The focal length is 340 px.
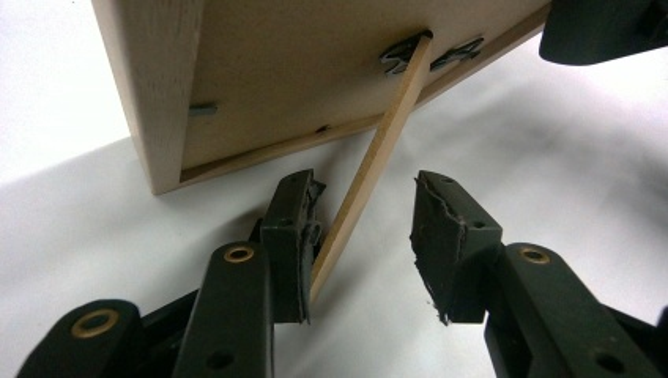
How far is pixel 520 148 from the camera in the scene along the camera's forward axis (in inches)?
7.63

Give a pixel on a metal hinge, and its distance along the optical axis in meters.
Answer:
[405, 54], 0.091 meters

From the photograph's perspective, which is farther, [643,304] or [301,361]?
[643,304]

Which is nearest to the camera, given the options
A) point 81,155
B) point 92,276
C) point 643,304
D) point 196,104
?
point 196,104

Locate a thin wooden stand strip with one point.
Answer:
(378,158)

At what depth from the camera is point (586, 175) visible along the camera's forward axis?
19.6cm

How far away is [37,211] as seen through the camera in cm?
11.2

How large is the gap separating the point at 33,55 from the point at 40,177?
0.210 feet

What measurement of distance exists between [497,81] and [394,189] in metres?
0.130

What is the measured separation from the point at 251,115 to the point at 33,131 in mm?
96

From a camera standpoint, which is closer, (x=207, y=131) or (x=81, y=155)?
(x=207, y=131)

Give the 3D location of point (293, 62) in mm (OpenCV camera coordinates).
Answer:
(-9, -27, 73)

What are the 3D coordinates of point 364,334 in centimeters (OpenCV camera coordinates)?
(1.0, 5.0, 11.7)

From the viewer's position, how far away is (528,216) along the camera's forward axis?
16.7 cm

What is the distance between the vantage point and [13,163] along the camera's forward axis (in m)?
0.119

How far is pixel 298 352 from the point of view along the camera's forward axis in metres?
0.109

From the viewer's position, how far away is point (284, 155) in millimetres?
143

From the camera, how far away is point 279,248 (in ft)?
0.206

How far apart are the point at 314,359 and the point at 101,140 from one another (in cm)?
11.3
